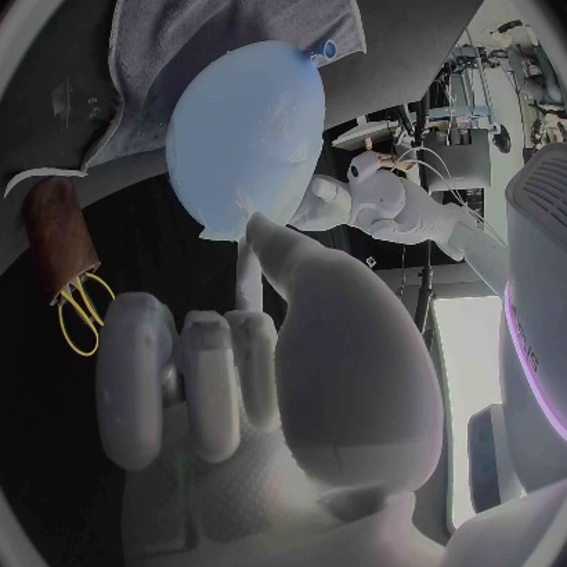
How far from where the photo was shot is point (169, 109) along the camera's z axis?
17.4 centimetres

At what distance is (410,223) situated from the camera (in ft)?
0.994

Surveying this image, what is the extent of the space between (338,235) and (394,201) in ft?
7.203

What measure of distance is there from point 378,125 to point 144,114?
1475mm

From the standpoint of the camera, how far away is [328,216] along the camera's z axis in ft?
1.022

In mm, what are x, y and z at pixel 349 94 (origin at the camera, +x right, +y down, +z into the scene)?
(151, -351, 334)

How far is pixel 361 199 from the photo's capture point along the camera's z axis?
0.955ft

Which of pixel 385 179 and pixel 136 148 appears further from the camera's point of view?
pixel 385 179

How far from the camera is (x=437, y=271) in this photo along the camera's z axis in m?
2.118

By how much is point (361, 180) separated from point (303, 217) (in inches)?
4.54

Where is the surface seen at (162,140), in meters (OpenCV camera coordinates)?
(-0.193, -0.186, 0.230)

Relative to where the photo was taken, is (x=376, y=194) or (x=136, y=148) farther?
(x=376, y=194)

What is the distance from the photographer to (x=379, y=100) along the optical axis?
387 mm

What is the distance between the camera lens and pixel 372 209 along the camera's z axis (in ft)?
0.972

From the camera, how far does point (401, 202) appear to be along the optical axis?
10.88 inches

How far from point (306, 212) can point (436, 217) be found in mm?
297
